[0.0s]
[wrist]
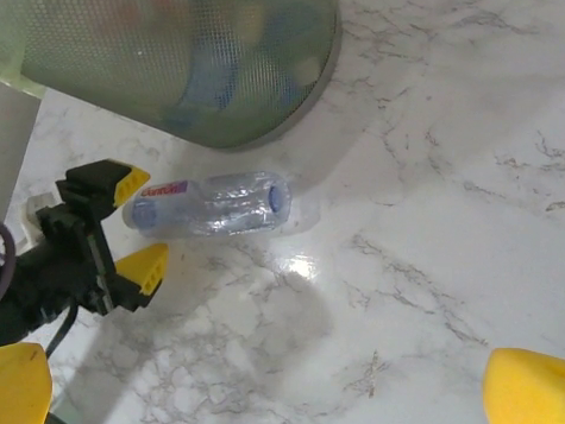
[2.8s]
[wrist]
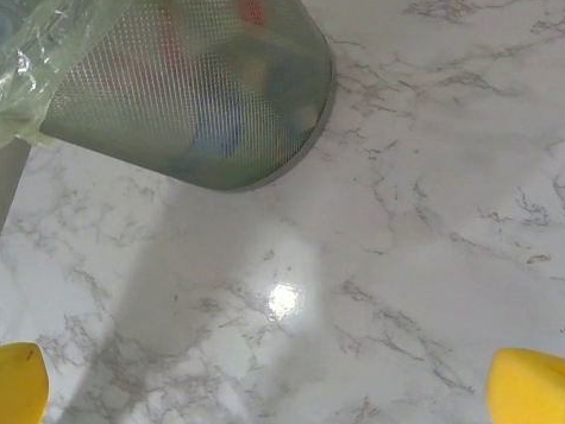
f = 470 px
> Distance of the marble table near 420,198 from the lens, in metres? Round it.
0.40m
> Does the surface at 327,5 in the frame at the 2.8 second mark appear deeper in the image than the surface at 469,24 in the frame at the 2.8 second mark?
yep
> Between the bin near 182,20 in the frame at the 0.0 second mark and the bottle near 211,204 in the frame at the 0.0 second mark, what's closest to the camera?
the bin
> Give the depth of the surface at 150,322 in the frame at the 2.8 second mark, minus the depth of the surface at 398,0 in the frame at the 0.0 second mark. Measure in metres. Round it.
0.08m
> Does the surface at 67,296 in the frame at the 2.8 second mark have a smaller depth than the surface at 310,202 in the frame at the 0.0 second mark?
nope
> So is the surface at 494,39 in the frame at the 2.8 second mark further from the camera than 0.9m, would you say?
nope
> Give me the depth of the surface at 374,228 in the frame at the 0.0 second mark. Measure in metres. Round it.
0.39m
